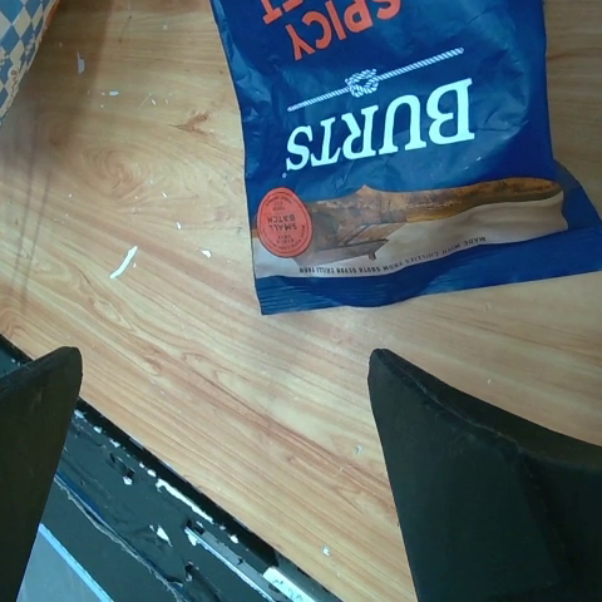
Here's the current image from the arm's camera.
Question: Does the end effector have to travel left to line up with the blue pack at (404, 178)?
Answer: No.

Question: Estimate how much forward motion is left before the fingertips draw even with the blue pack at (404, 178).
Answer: Approx. 2.2 in.

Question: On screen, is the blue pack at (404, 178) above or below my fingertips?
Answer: Above.

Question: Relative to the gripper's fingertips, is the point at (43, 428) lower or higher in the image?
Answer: Lower.

